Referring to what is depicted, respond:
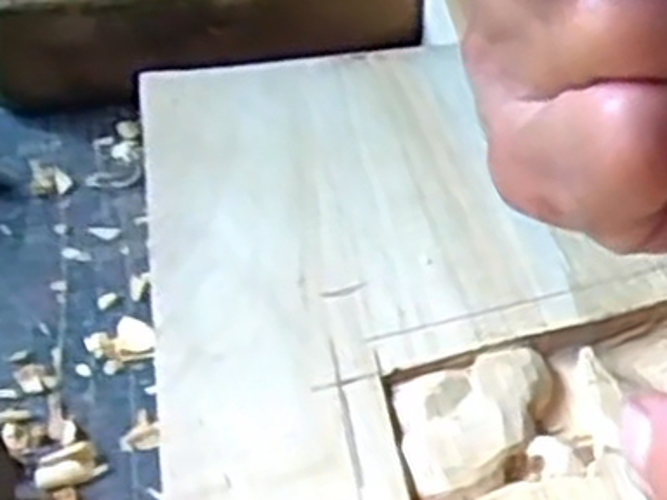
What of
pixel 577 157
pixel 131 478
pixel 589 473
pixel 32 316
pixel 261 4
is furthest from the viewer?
pixel 261 4

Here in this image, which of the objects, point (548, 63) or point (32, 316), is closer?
point (548, 63)

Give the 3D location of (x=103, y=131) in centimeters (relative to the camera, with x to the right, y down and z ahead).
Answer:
(-8.1, -4.2, 44.0)

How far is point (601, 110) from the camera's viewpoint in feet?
0.54

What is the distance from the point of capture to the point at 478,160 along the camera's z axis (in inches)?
13.56

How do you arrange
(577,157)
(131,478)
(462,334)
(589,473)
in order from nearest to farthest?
(577,157)
(589,473)
(462,334)
(131,478)

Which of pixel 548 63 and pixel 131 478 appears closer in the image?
pixel 548 63

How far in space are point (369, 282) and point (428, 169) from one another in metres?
0.05

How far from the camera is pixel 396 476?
0.26 m

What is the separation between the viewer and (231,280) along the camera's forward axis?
30.7 centimetres

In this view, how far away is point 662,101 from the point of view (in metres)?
0.16

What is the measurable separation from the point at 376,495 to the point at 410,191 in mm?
102

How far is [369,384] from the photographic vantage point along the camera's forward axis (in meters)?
0.28

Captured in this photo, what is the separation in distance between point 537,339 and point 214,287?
8.1 cm

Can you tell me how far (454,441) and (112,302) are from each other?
5.85 inches

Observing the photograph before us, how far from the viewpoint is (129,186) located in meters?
0.42

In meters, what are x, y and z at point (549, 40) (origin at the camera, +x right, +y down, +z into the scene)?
(0.031, -0.030, 0.170)

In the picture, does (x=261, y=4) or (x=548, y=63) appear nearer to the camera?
(x=548, y=63)

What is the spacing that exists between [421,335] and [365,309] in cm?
1.6

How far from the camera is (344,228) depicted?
319mm

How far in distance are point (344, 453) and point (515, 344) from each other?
5.3 cm

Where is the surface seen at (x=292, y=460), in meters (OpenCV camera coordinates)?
(-0.009, 0.046, 0.264)

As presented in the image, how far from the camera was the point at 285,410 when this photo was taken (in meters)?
0.27
